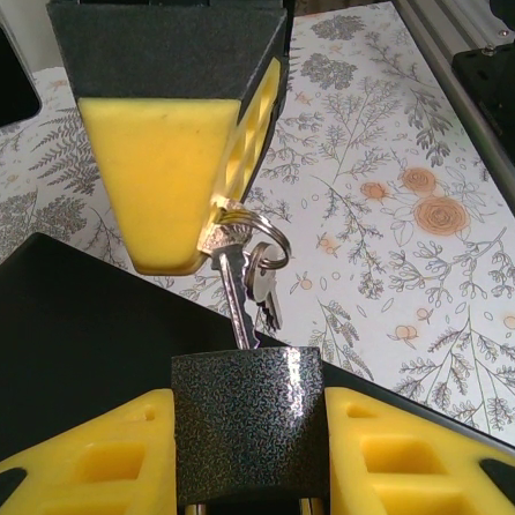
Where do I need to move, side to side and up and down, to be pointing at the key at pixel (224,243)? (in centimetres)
Slide 0.6 centimetres to the left and 2.7 centimetres up.
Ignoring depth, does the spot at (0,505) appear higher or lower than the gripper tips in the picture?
The spot at (0,505) is lower in the picture.
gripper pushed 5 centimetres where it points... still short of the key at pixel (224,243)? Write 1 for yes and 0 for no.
0
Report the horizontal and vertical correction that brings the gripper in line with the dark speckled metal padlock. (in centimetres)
About 0.0 centimetres to the left and 0.7 centimetres up.
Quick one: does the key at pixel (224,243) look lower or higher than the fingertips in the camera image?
The key at pixel (224,243) is higher in the camera image.
